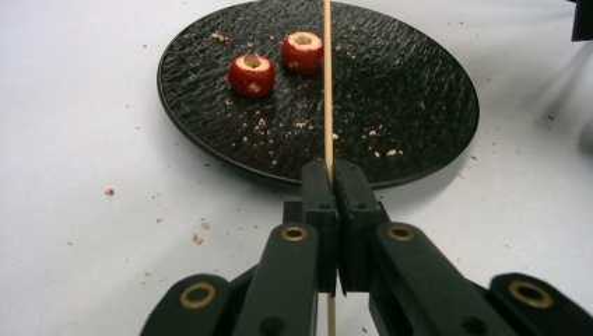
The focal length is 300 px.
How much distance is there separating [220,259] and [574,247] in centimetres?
17.9

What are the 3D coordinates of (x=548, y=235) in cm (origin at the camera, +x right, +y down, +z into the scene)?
(13.3, 3.6, 15.9)

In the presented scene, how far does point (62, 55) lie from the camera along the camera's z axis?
8.90 inches

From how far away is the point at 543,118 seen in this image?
22.6cm

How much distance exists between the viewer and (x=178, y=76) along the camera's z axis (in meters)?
0.188

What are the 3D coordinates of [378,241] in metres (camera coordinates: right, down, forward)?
(0.018, 0.016, 0.068)

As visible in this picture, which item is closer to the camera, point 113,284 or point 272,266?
point 272,266

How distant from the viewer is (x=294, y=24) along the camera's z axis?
257mm

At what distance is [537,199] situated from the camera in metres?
0.175

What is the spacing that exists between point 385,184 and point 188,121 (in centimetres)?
10.6

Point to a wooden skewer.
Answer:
(326, 84)

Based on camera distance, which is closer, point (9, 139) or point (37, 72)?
point (9, 139)

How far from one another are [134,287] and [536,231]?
0.653ft

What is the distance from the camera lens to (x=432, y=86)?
8.40 inches

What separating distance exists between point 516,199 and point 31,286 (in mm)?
243

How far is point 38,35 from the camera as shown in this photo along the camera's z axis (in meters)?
0.240

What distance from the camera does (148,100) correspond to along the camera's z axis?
7.95 inches
